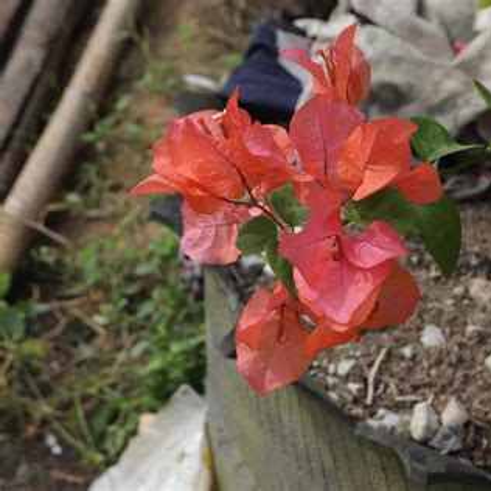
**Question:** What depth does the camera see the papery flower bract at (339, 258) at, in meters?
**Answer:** Around 0.519 meters.

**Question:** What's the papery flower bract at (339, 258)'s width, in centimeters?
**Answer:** 3.7 centimeters or so.

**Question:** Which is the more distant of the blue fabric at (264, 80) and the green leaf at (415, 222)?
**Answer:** The more distant is the blue fabric.

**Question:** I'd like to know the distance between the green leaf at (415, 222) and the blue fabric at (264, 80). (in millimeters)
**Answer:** Approximately 431 millimeters.

